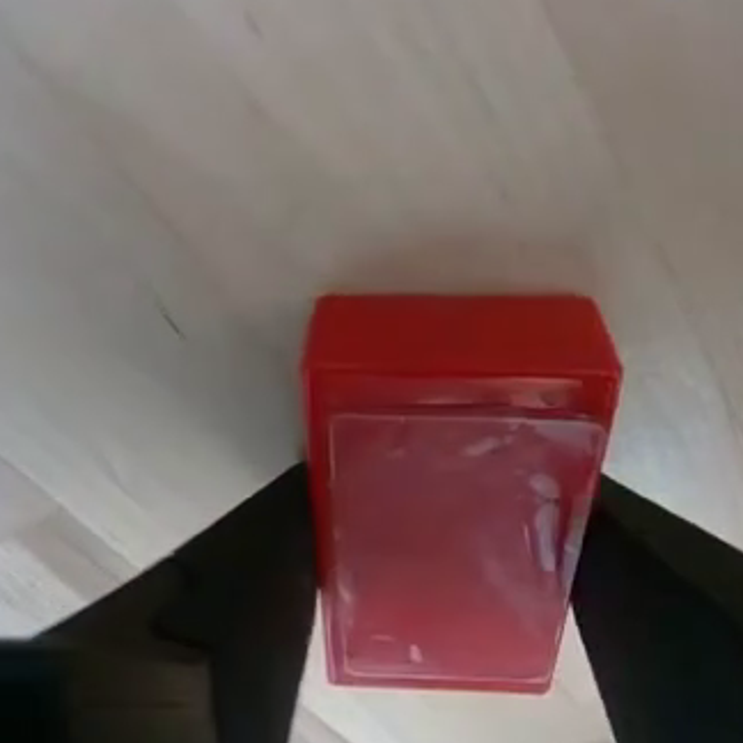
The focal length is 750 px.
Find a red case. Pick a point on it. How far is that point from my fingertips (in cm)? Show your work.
Where the fingertips would meet: pixel (438, 497), depth ~ 11.0 cm
Red case: pixel (457, 487), depth ~ 8.9 cm
Forward = object depth - fingertip depth = 8.9 - 11.0 = -2.1 cm
Right of the fingertips ~ 0.0 cm
Down from the fingertips ~ -0.5 cm
Distance = sqrt(forward**2 + right**2 + down**2) = sqrt((-2.1)**2 + 0.0**2 + (-0.5)**2) = 2.2 cm
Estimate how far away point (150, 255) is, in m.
0.09
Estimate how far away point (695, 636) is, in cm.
6.8
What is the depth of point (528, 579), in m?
0.10
